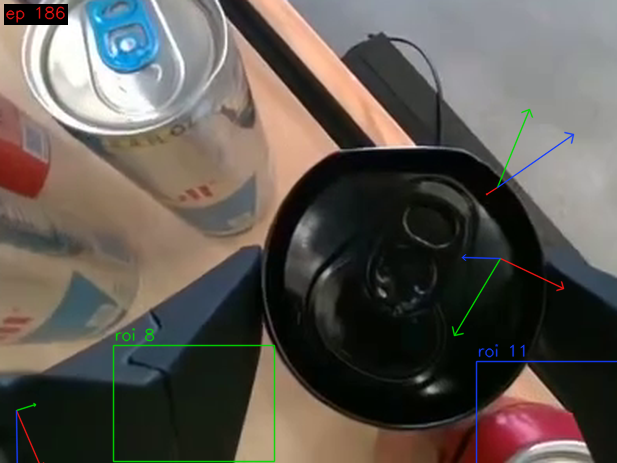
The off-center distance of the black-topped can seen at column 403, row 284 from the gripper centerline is 3 mm left.
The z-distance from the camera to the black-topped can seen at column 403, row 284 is 95 mm.
